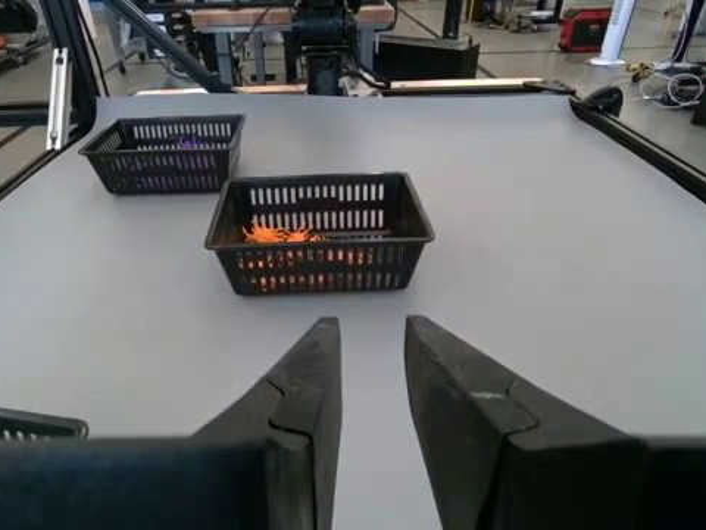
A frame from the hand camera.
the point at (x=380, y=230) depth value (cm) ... 41.9
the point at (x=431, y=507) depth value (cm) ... 22.5
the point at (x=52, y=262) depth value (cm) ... 38.0
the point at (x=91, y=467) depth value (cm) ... 3.3
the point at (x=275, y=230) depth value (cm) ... 40.4
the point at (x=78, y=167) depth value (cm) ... 53.8
